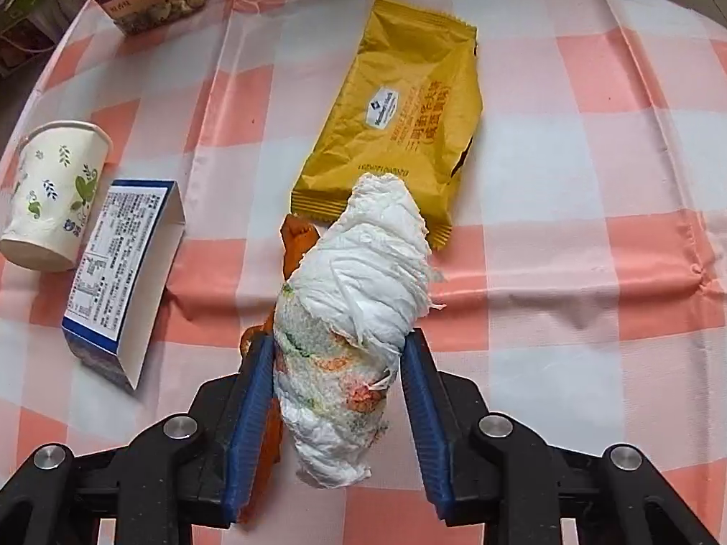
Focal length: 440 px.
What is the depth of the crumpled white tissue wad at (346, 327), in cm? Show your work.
Physical span ≈ 3.6 cm
Edges: (277, 303), (402, 348)
Apparent span = √((402 − 277)² + (348 − 303)²) = 133 px
Depth = focal length × physical span ÷ apparent span = 440 × 3.6 ÷ 133 = 11.9 cm
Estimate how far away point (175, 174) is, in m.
0.248
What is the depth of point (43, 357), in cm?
22.8
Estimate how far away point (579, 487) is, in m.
0.063
